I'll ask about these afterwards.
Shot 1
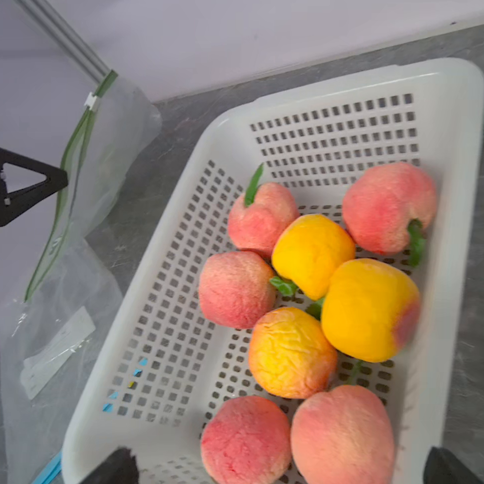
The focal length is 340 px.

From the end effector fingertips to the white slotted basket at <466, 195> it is 0.175 m.
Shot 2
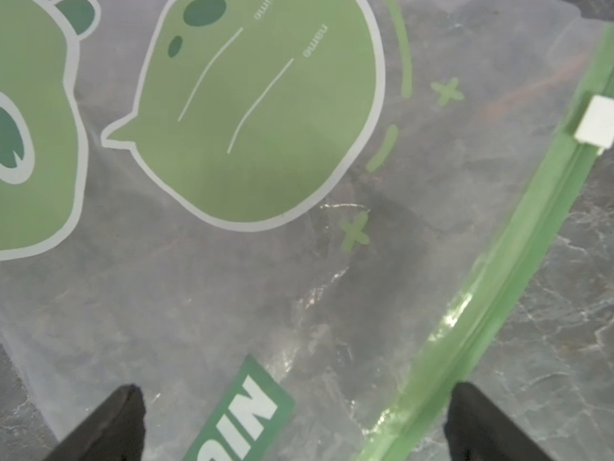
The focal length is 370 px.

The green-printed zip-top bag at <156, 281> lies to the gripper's left.
